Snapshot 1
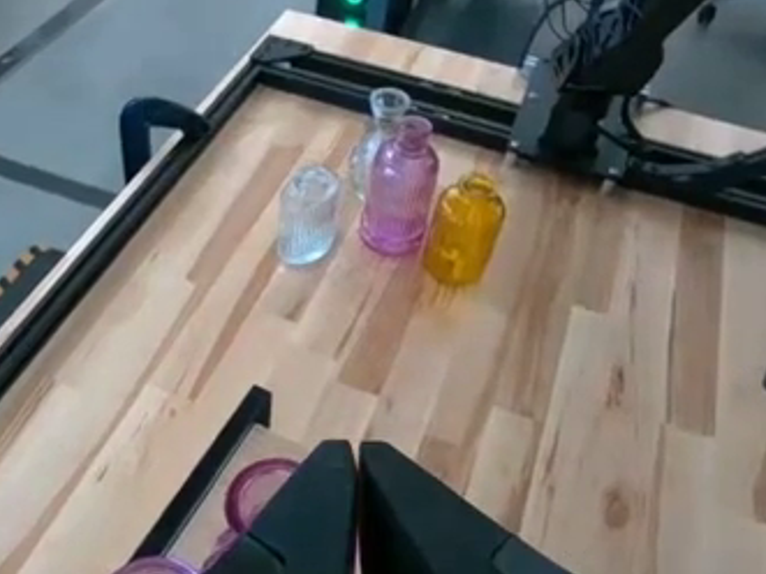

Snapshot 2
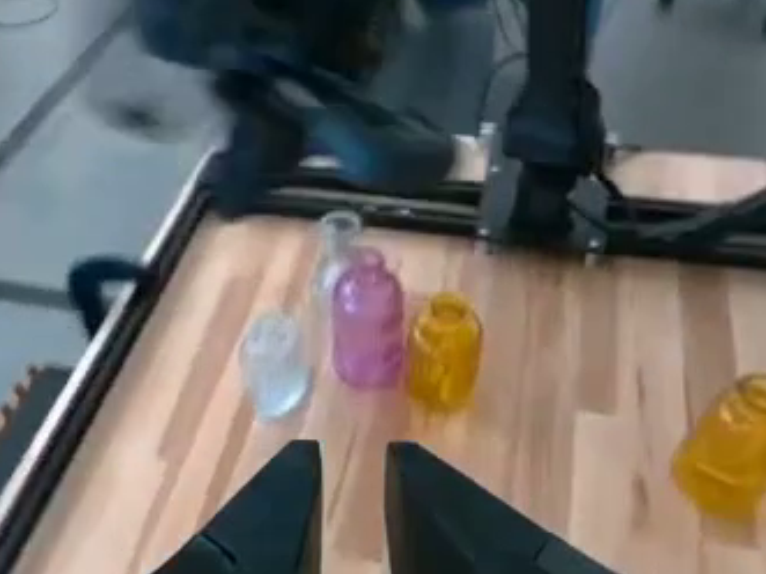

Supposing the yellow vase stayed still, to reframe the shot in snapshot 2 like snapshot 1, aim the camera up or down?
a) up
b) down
b) down

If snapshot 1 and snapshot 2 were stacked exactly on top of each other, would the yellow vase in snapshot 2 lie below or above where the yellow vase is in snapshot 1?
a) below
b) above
a) below

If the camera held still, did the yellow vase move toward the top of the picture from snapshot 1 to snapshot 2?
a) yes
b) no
b) no

